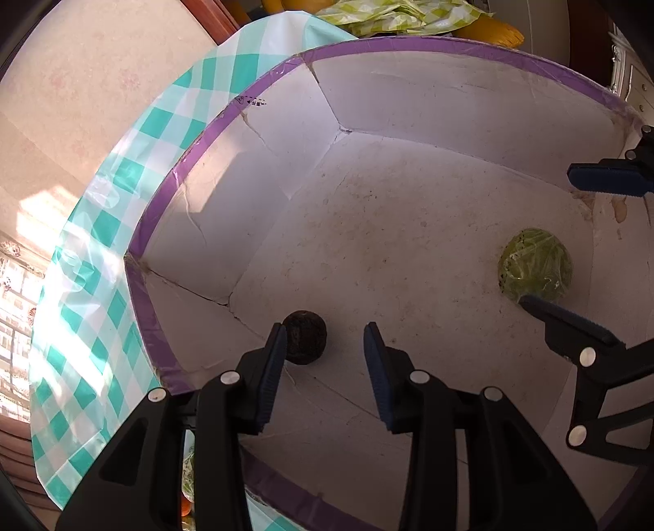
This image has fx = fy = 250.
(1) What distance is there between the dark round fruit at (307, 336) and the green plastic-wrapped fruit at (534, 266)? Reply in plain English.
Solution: My estimate is 15.9 centimeters.
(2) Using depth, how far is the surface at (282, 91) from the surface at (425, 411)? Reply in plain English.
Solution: Somewhere around 25.8 centimeters.
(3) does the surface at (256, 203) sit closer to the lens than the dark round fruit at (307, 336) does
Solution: no
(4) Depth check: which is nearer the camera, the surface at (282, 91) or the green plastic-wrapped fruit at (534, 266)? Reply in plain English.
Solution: The green plastic-wrapped fruit at (534, 266) is in front.
